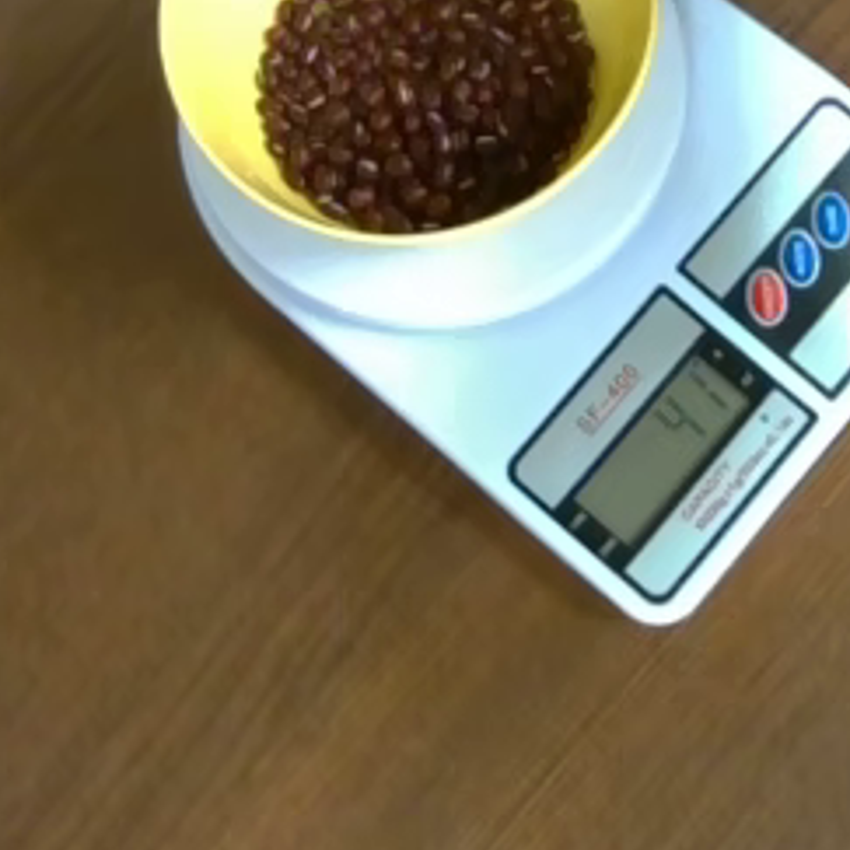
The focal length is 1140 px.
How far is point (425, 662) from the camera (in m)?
0.317
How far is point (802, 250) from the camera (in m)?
0.316
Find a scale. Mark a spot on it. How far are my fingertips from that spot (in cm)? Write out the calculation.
Where the fingertips would meet: at (445, 730), depth ≈ 9.5 cm
Scale: at (638, 362), depth ≈ 31.0 cm
Ahead = object depth − fingertip depth = 31.0 − 9.5 = 21.5 cm
Right of the fingertips ≈ 5.0 cm
Down from the fingertips ≈ -2.5 cm
Straight-line distance = √(ahead² + right² + down²) = √(21.5² + 5.0² + (-2.5)²) = 22.2 cm
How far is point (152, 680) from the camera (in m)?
0.322
